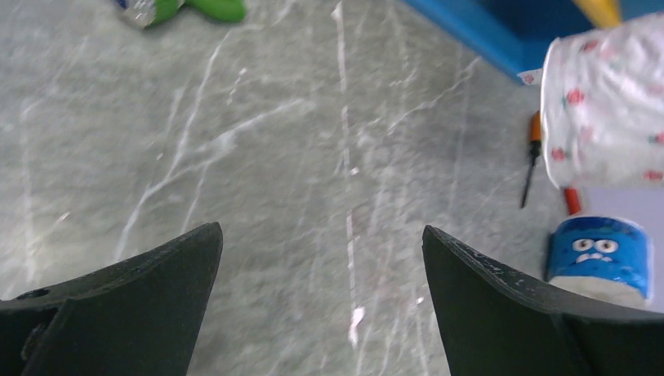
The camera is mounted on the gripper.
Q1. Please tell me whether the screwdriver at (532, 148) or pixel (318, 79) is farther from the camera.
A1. The screwdriver at (532, 148)

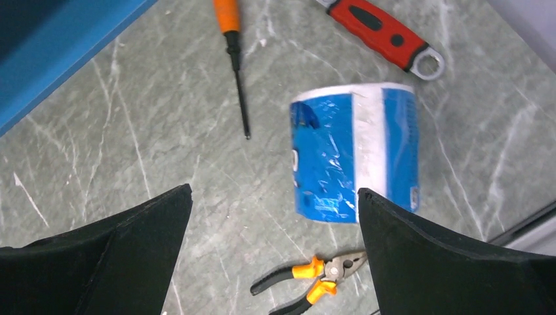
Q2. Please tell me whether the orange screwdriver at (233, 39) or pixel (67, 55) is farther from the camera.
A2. Pixel (67, 55)

